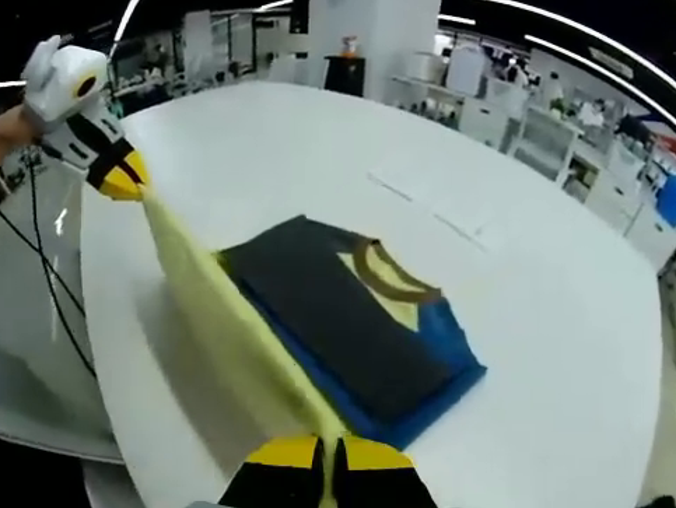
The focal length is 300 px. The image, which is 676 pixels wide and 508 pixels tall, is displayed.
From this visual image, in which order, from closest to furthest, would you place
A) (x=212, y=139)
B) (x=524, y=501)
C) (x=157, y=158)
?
(x=524, y=501) → (x=157, y=158) → (x=212, y=139)

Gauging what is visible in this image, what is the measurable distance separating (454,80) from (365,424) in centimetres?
264.9

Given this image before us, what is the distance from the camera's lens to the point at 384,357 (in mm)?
292

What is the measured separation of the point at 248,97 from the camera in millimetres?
1275

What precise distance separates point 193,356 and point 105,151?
0.24m

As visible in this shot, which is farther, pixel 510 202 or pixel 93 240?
pixel 510 202

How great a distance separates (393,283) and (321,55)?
3.35 metres

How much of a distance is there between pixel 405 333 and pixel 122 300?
376 millimetres

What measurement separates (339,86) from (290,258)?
271.8 cm

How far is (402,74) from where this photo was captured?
2.48 meters

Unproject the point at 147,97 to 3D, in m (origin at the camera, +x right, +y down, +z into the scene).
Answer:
(-3.329, -3.025, 4.032)

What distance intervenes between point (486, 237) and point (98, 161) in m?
0.57

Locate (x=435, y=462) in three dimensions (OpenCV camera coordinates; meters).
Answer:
(0.095, 0.188, 0.214)

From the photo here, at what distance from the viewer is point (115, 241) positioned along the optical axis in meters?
0.43

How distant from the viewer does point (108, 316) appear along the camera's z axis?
1.007 feet

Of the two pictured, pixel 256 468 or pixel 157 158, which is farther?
pixel 157 158

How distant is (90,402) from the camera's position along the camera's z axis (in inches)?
8.38

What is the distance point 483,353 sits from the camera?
309 mm

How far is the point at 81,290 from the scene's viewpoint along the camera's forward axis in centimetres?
34.3

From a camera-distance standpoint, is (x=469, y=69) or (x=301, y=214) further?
(x=469, y=69)

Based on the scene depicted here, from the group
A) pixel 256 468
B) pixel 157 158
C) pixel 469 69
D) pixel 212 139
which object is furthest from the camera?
pixel 469 69

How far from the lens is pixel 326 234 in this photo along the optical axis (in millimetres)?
437

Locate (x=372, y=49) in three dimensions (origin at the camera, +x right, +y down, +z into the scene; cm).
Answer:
(36.0, -201.8, 238.7)
